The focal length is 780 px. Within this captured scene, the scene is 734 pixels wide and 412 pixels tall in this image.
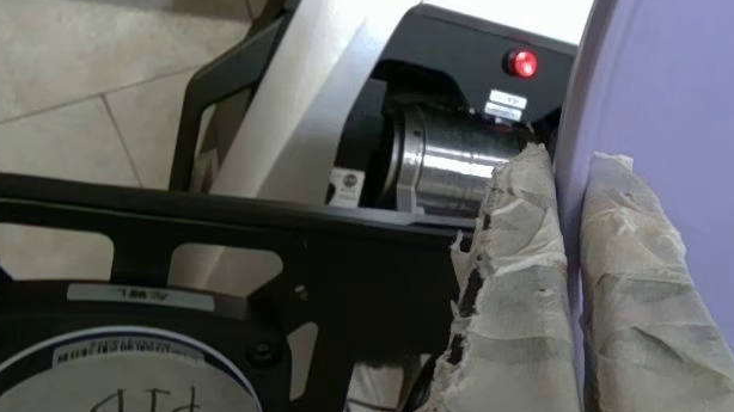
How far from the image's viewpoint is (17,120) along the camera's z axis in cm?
92.2

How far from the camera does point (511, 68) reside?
0.76 m

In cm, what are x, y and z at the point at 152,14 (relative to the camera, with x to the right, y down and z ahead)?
(-23.0, -21.0, 91.2)

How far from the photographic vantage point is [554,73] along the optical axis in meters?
0.77

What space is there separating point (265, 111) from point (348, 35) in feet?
0.33

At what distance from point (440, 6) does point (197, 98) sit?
23.3 centimetres

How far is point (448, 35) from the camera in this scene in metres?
0.73

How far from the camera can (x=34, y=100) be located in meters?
0.92

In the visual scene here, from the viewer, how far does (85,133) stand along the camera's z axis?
0.94 m

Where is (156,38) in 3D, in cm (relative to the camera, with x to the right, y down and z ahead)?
(-22.8, -18.5, 92.0)

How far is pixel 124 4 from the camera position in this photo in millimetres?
903

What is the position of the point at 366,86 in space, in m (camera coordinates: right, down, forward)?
(0.003, -0.115, 0.767)

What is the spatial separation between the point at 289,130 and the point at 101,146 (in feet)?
1.03

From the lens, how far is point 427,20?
0.72 m

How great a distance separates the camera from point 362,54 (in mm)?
721
